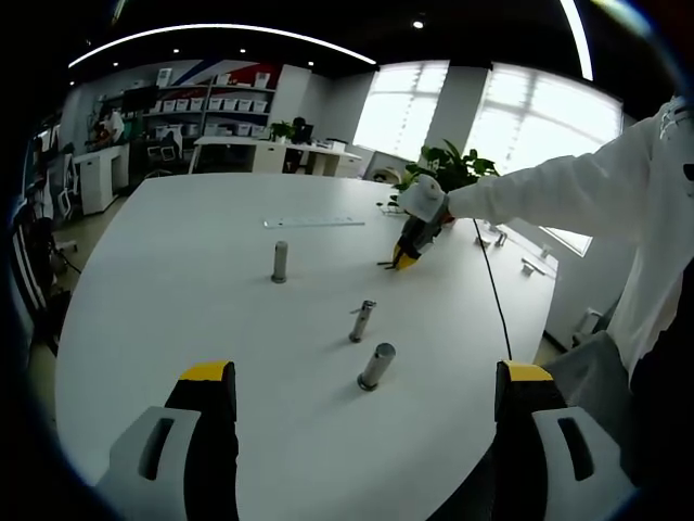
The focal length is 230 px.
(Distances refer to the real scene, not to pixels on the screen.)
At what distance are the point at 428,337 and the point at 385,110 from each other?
4.08 m

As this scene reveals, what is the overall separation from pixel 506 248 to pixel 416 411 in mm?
1071

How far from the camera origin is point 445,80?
7.371 feet

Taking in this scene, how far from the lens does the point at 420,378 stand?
261 millimetres

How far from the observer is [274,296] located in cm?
31.9

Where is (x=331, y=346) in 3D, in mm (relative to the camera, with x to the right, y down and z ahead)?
(-39, 103, 273)

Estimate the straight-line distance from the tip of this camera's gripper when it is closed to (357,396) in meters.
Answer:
0.14

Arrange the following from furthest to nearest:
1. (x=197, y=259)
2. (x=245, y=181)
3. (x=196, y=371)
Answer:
(x=245, y=181), (x=197, y=259), (x=196, y=371)

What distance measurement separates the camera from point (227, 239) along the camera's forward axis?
40.6cm

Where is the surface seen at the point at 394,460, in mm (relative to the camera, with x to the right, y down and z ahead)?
(31, 191, 161)

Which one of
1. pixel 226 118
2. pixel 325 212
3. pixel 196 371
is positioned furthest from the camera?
pixel 226 118

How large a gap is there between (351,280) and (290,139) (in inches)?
136.38

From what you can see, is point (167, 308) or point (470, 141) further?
point (470, 141)

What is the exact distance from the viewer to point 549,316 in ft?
5.67

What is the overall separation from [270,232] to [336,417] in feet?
1.32

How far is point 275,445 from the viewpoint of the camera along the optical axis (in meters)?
0.15

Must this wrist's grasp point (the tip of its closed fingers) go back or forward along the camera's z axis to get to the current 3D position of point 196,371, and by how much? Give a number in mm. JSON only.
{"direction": "back", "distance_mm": 40}

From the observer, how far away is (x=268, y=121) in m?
3.93

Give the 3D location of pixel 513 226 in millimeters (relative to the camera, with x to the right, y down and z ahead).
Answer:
(1595, -404, 2019)

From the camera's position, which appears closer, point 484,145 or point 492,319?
point 492,319

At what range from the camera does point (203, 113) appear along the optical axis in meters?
2.98

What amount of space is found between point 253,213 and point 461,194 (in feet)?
1.63

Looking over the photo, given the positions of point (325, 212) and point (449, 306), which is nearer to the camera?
point (449, 306)

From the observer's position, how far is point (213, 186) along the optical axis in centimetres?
65.1

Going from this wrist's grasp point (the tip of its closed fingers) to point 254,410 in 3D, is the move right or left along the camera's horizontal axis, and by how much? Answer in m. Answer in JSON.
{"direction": "left", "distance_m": 0.108}

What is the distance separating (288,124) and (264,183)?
2712 mm

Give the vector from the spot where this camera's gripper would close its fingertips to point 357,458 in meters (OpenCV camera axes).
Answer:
(-0.008, 0.123, 0.043)
